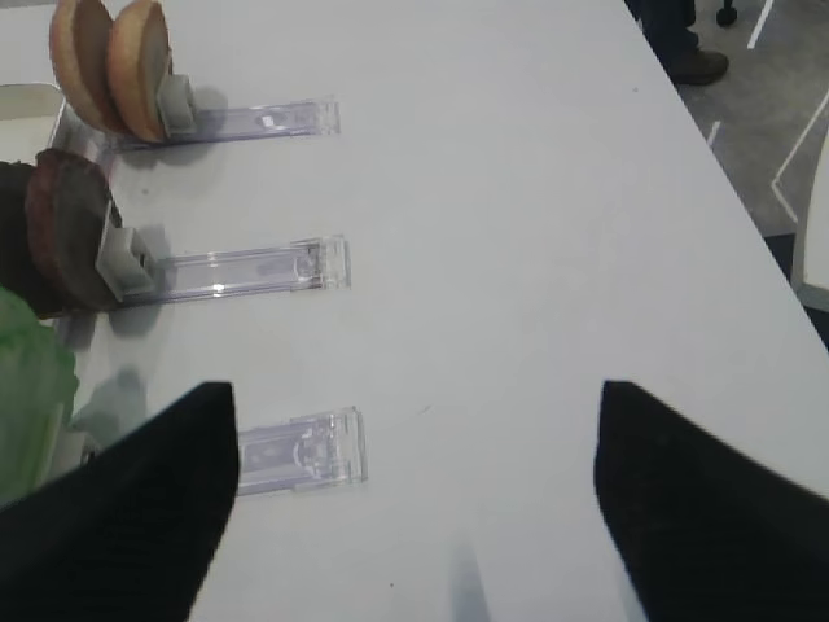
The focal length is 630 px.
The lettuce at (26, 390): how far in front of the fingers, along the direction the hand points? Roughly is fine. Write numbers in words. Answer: One hundred six millimetres.
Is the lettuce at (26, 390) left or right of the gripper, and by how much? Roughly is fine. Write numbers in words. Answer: One hundred forty-six millimetres left.
